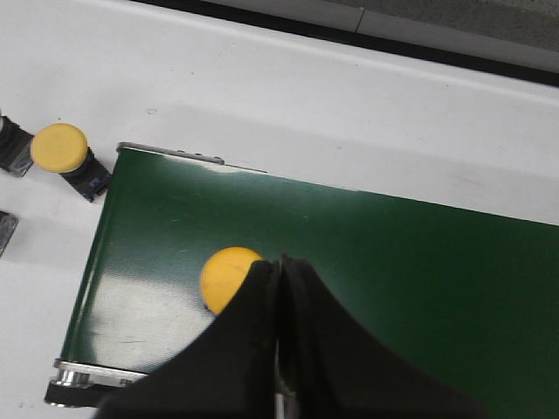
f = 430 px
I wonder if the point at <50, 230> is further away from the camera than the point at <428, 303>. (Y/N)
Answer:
Y
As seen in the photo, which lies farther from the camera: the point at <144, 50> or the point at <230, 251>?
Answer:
point at <144, 50>
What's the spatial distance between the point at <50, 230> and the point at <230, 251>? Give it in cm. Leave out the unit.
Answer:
18.0
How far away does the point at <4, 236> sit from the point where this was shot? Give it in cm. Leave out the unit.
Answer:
34.7
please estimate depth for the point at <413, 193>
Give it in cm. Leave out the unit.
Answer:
40.1
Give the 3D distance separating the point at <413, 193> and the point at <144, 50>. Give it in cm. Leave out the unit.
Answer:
29.3
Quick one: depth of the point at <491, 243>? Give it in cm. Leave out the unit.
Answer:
32.0
